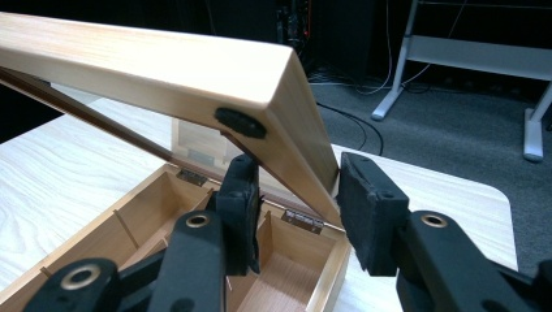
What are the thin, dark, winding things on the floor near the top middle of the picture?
Cables
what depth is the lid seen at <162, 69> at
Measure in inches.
2.3
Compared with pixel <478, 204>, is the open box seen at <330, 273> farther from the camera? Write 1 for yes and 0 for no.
0
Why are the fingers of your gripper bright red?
My gripper's fingers are black, not bright red.
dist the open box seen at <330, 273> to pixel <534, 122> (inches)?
77.4
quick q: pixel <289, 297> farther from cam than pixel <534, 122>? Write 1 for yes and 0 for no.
0
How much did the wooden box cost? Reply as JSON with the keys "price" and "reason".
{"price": null, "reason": "The photo doesn't show what the box cost, so I can't tell."}
